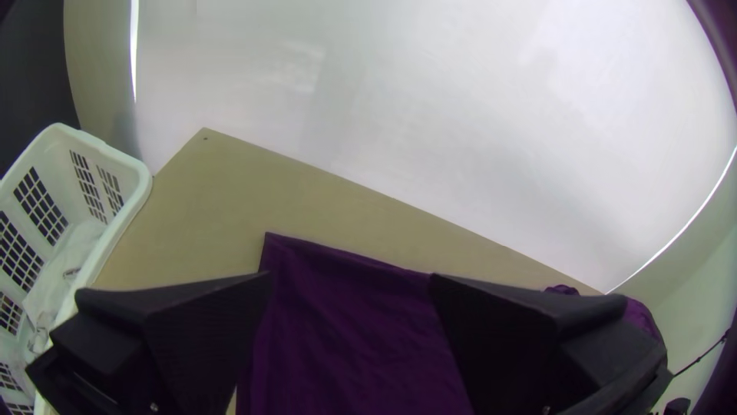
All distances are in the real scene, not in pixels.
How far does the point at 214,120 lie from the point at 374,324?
53.4 cm

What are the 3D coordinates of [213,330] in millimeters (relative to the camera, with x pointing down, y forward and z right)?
(34, 63, -39)

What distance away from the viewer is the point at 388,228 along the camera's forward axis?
0.39 metres

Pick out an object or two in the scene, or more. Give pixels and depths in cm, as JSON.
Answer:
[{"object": "basket", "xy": [139, 184], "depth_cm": 27.4}, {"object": "t-shirt", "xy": [354, 330], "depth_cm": 27.7}]

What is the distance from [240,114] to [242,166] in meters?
0.21

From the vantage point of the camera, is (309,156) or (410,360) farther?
(309,156)

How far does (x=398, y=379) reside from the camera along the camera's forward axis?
249 mm

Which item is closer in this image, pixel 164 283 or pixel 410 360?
pixel 164 283

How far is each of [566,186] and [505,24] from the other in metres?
0.38

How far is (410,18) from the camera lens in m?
0.32

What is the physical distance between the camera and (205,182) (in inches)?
13.00

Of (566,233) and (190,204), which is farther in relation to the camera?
(566,233)

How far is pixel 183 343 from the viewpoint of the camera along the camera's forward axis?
5.0 centimetres

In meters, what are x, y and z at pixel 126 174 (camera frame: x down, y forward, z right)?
(-0.058, 0.293, -0.340)

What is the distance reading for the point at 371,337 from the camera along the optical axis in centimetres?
27.6

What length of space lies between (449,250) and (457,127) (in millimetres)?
221

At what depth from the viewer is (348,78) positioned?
418mm

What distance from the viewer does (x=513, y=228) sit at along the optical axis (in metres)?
0.57
